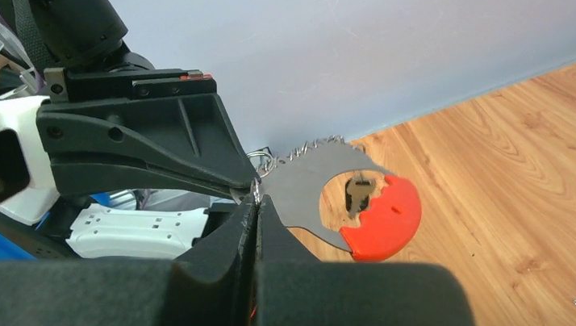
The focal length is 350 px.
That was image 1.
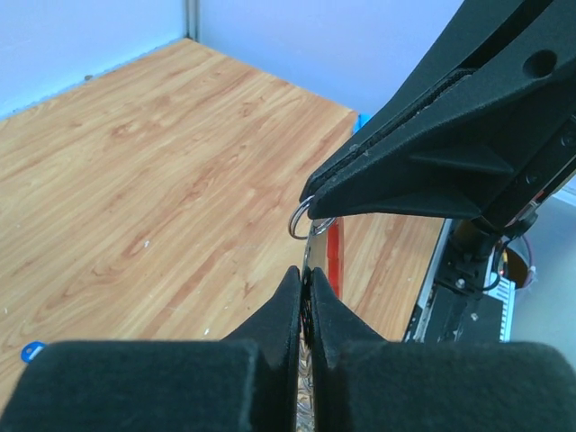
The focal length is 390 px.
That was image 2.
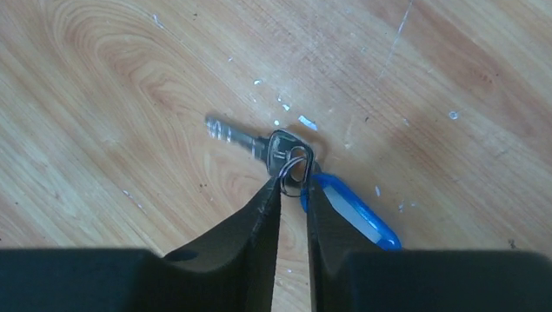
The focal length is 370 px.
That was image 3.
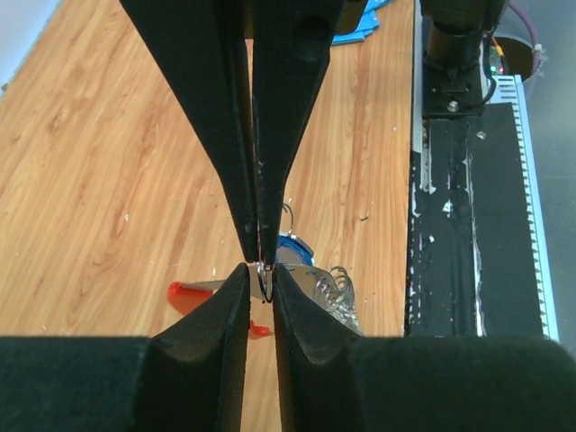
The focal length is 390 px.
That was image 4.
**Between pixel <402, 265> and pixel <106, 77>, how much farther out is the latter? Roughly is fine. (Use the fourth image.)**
Approximately 23 centimetres

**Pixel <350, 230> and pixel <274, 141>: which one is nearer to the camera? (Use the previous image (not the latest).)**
Pixel <350, 230>

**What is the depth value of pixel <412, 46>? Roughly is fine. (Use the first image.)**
Approximately 63 centimetres

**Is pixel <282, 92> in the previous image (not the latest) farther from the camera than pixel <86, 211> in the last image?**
No

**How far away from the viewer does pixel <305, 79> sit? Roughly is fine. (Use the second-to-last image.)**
Approximately 14 centimetres

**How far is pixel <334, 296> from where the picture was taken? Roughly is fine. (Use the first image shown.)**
Approximately 3 centimetres

